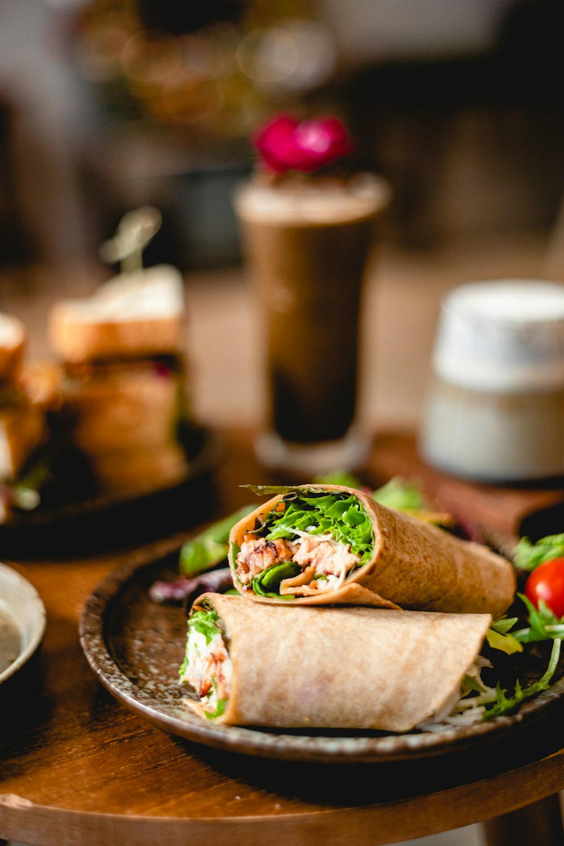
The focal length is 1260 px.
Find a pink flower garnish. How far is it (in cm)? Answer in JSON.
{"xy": [302, 143], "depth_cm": 65.2}
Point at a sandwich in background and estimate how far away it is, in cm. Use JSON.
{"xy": [127, 378], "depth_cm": 68.5}
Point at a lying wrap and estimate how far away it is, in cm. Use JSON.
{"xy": [338, 665], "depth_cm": 45.4}
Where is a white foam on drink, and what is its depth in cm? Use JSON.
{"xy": [313, 201], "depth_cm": 65.7}
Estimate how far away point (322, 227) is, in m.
0.65
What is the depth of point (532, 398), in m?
0.62
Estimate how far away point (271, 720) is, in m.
0.45
